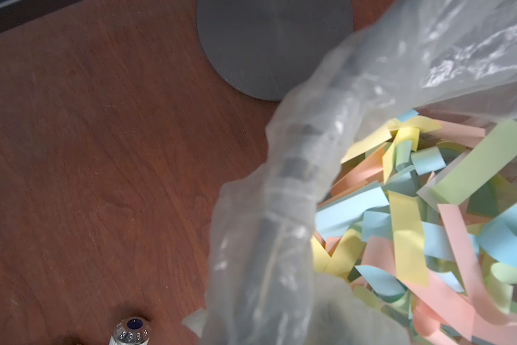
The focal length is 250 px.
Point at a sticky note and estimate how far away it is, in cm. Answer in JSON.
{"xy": [508, 139], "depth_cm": 15.2}
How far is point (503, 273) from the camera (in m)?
0.15
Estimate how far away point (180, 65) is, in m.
0.31
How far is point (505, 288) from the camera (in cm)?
14.6
